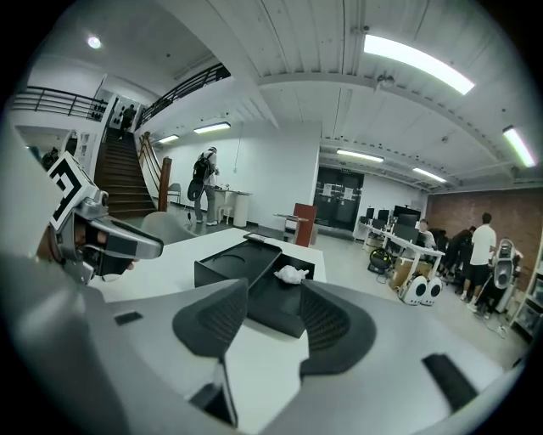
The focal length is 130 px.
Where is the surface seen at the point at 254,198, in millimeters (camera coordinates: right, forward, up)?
(-491, 3171, 492)

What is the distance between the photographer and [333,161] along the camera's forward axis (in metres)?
4.080

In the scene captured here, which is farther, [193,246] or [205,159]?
[205,159]

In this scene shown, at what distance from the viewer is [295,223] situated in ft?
7.666

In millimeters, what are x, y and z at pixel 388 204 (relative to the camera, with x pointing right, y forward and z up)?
(4150, 3724, 496)

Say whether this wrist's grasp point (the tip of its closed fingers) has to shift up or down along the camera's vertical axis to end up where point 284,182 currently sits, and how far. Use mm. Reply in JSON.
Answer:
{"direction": "up", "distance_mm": 892}

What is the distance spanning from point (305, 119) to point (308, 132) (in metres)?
0.316

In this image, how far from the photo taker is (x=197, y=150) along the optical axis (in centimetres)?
356.8

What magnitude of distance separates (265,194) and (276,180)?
439 millimetres

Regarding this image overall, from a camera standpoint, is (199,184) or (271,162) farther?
(271,162)

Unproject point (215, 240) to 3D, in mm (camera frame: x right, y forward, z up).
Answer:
(-287, 592, -112)

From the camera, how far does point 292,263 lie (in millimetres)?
432

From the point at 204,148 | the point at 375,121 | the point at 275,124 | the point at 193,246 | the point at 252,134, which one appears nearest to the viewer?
the point at 193,246

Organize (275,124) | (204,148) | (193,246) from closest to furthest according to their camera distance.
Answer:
(193,246) → (275,124) → (204,148)

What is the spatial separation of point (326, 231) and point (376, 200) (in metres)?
2.186

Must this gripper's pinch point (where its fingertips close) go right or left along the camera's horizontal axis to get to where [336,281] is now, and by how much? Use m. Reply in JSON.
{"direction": "right", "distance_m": 0.974}

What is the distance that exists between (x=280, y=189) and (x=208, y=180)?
164.7 cm

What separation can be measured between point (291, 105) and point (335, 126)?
1150 mm

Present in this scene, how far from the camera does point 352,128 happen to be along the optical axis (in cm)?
233.5

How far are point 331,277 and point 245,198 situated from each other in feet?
7.390

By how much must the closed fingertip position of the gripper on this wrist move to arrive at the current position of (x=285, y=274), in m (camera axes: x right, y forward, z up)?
(0.042, 0.252, -0.114)

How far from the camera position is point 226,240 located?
632 mm

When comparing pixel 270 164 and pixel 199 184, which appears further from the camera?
pixel 270 164

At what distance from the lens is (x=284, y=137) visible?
280.2cm

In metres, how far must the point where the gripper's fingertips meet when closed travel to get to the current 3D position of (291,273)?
0.280

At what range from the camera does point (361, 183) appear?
4.116m

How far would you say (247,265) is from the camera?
0.310 meters
